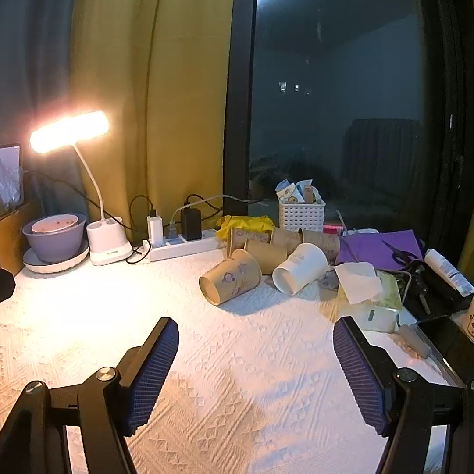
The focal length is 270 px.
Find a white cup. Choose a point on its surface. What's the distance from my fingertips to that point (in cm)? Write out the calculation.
Where the fingertips would meet: at (258, 323), depth ≈ 12.9 cm
White cup: at (301, 267), depth ≈ 43.6 cm
Forward = object depth − fingertip depth = 43.6 − 12.9 = 30.7 cm
Right of the fingertips ≈ 7.2 cm
Down from the fingertips ≈ -0.7 cm
Total distance = √(forward² + right² + down²) = √(30.7² + 7.2² + (-0.7)²) = 31.5 cm
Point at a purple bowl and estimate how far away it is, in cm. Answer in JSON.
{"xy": [54, 237], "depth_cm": 44.0}
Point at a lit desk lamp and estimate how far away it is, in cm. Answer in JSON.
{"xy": [69, 133], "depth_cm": 35.8}
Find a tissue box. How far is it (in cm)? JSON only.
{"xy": [369, 299], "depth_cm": 33.2}
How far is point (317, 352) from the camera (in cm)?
32.2
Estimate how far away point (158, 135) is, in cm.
52.5
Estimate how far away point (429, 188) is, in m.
0.921
